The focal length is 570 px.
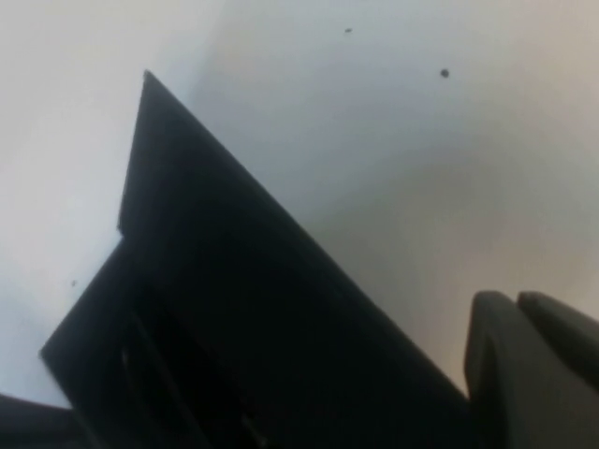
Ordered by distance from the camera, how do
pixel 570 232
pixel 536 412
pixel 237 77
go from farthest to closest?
pixel 237 77, pixel 570 232, pixel 536 412

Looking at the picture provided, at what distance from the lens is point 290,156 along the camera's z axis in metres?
0.249

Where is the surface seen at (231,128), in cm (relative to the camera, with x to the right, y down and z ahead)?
(-3.1, -5.1, 26.6)

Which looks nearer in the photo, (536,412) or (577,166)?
(536,412)

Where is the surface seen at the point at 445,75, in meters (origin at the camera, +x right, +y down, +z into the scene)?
(0.056, -0.062, 0.219)

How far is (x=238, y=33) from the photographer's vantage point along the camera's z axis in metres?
0.269

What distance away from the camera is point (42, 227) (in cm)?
31.7

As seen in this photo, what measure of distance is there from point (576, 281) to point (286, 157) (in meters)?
0.125

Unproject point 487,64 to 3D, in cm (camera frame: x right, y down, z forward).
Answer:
(7.0, -6.4, 21.3)

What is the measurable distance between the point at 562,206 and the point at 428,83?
0.228ft

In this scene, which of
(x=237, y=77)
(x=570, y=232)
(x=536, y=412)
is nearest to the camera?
(x=536, y=412)

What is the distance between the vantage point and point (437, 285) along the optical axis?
211mm

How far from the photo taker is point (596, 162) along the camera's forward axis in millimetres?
191

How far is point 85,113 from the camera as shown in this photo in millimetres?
313

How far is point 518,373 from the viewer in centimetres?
8.3

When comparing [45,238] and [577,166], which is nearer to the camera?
[577,166]

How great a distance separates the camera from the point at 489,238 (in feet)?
0.670

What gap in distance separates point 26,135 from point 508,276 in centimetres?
27.9

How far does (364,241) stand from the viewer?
0.229 m

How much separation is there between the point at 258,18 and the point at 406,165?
4.08 inches

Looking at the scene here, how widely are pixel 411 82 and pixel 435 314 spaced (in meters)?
0.092

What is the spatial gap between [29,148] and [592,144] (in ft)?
0.956

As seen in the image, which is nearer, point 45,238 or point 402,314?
point 402,314
